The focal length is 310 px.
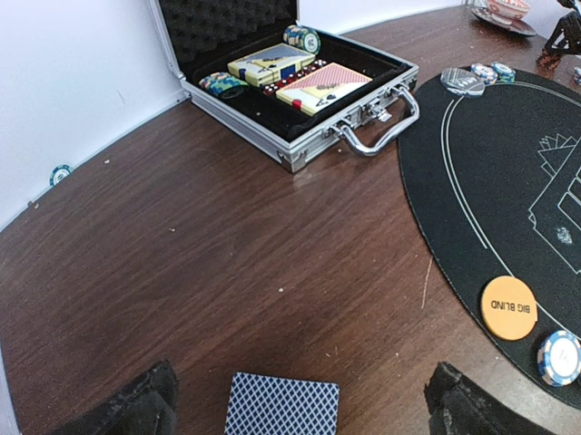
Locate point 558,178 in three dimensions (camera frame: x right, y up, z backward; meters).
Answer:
(0.276, 0.051, -0.240)

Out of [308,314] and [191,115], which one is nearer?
[308,314]

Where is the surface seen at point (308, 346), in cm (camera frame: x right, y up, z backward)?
(0.7, -7.8, -18.7)

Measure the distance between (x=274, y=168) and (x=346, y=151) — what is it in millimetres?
69

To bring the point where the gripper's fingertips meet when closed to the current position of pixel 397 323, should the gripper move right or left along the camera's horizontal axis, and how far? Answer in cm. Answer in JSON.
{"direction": "right", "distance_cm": 6.5}

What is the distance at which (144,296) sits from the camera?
0.215 m

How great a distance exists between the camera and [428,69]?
1.185ft

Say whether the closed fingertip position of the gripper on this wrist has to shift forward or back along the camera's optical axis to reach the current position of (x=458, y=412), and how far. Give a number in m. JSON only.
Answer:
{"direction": "back", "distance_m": 0.024}

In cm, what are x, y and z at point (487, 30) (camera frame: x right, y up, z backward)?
(39.3, 40.8, -46.1)

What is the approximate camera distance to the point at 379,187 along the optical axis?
0.830 ft

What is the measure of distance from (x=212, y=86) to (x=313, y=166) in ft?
0.512

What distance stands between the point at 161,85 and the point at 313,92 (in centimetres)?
21.6

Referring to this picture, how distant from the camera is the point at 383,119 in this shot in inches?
10.72

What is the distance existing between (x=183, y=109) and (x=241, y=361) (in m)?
0.308

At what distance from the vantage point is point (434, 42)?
41.5 cm

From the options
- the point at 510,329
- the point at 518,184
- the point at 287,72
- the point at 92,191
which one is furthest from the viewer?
the point at 287,72

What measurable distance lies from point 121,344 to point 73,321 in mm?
60

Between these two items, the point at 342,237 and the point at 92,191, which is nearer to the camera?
the point at 342,237

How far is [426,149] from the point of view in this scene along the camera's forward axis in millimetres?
270

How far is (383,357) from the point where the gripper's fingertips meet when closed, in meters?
0.105

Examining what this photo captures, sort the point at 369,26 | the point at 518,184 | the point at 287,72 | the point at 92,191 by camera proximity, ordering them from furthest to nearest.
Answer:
the point at 369,26 → the point at 287,72 → the point at 92,191 → the point at 518,184

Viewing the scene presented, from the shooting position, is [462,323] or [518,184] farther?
[518,184]

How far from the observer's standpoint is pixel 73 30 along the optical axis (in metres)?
0.231

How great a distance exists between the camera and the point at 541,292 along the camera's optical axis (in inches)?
7.17

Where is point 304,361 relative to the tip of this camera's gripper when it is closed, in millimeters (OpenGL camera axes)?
(3, -33, -89)

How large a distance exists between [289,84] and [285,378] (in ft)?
0.933

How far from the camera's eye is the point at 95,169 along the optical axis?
1.007ft
